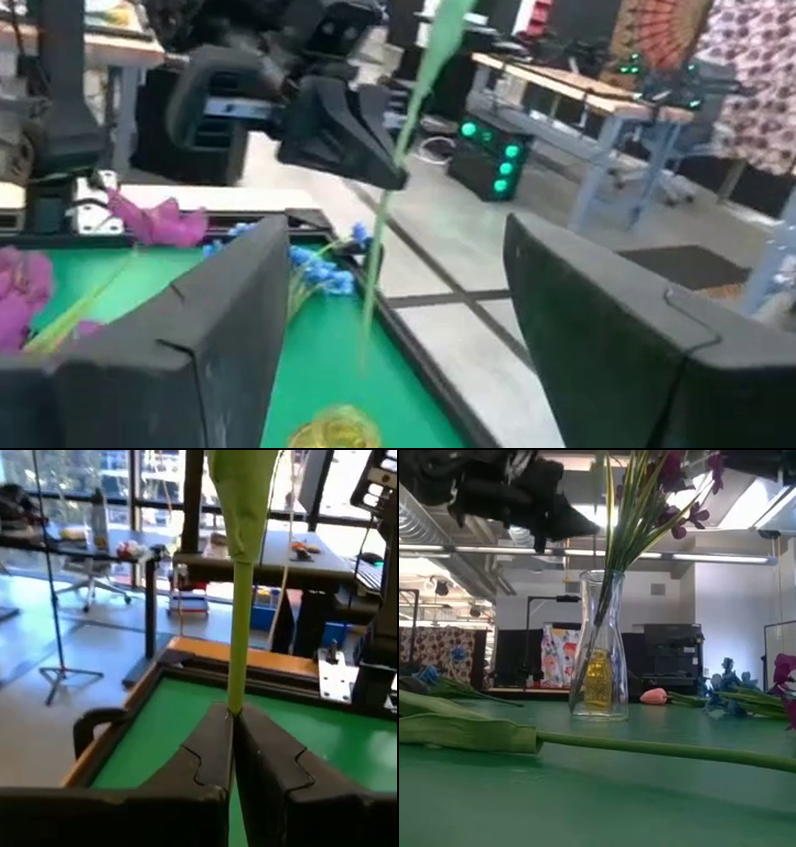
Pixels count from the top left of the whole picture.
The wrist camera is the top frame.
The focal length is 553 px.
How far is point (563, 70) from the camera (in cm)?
374.3
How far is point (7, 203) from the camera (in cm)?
69.5
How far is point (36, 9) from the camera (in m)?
0.576
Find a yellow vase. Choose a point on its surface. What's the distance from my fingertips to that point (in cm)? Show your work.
Where the fingertips would meet: at (390, 244), depth ≈ 10.9 cm
Yellow vase: at (340, 435), depth ≈ 36.8 cm
Forward = object depth - fingertip depth = 36.8 - 10.9 = 25.9 cm
Right of the fingertips ≈ -0.9 cm
Down from the fingertips ≈ 17.3 cm
Distance = √(forward² + right² + down²) = √(25.9² + (-0.9)² + 17.3²) = 31.2 cm
